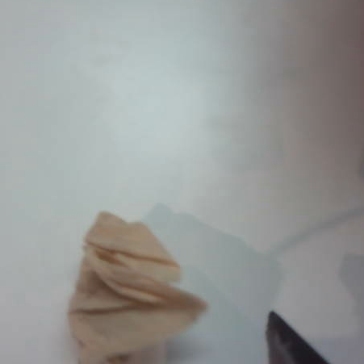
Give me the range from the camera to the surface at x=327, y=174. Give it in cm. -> 18.1 centimetres.
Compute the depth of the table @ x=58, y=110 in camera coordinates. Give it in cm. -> 18.2 centimetres.
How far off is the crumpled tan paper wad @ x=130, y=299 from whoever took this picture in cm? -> 13.0 centimetres.
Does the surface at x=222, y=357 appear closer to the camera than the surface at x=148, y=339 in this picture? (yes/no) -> No.
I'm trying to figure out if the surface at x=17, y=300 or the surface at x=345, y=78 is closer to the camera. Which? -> The surface at x=17, y=300.
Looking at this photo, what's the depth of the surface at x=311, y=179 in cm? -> 18.0 centimetres.
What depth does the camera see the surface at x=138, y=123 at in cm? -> 18.3 centimetres.
